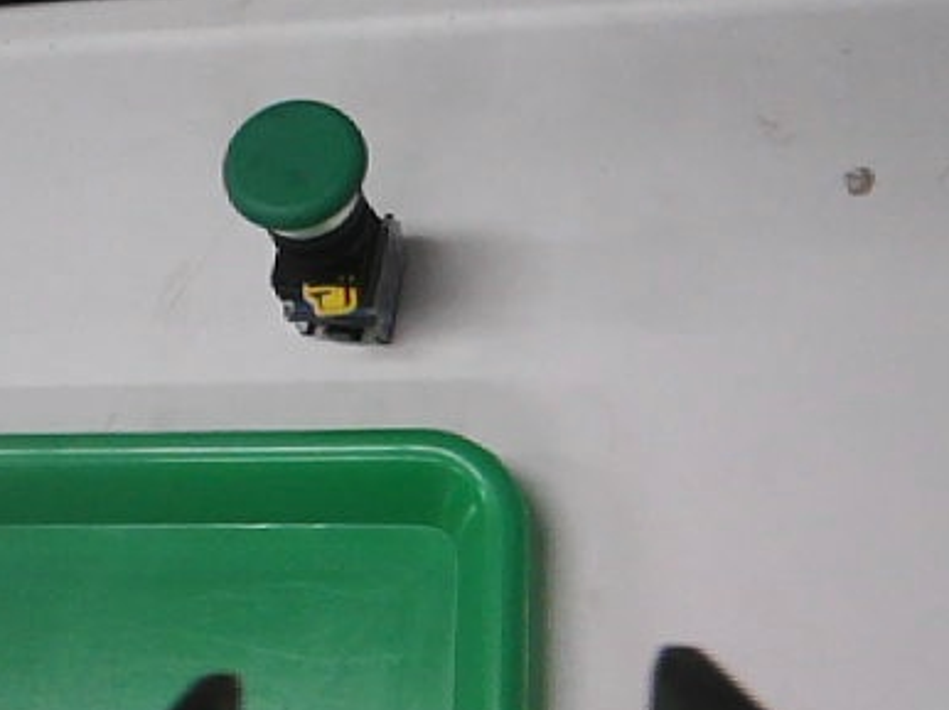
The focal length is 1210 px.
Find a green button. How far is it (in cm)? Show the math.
Position in the image: (298, 158)
Opposite edges: (224, 165), (367, 165)
Apparent size = 367 − 224 = 143 px
Actual size ≈ 3.8 cm
Depth = focal length × actual size / apparent size = 1210 × 3.8 / 143 = 32.2 cm
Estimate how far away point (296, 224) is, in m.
0.31
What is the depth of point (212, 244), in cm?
39.9
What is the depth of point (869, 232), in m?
0.37
